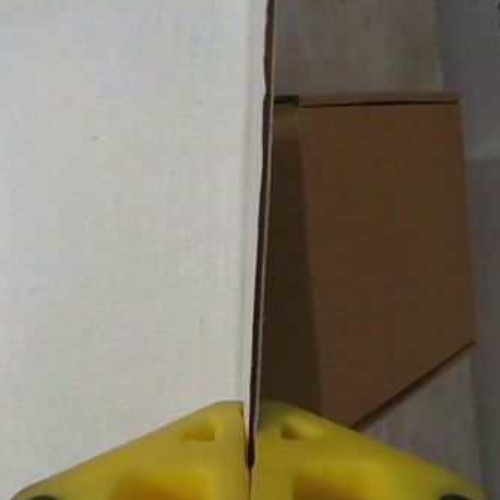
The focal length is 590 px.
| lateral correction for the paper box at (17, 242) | Left. |
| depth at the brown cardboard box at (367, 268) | 10.6 inches. |
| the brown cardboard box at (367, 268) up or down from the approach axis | Down. |
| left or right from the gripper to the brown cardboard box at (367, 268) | Right. |
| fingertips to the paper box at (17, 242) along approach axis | 2.5 inches. |
